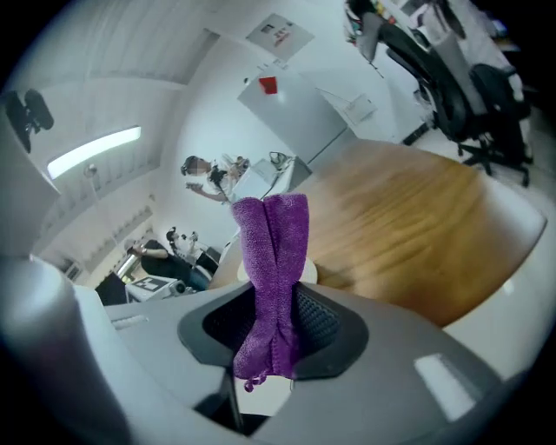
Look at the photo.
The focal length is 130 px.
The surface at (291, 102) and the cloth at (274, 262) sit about 1.32m from each other.
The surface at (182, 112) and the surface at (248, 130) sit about 1.39m from each other.
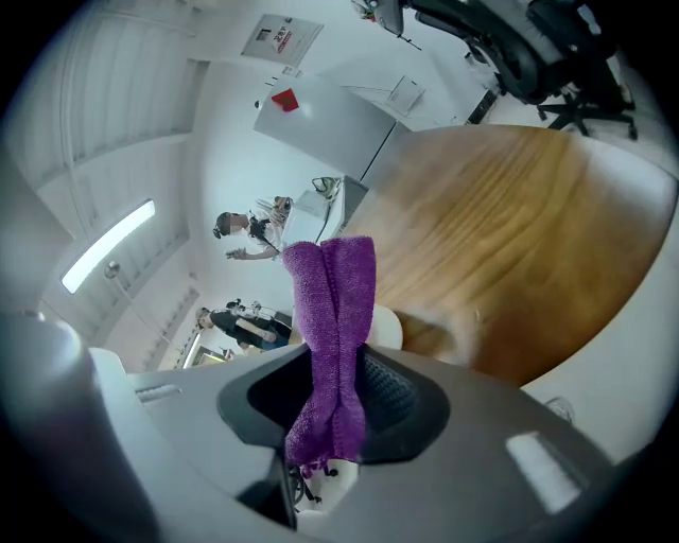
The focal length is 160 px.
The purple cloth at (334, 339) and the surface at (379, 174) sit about 0.59m from each other.
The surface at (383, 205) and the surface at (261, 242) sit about 1.21m from each other.
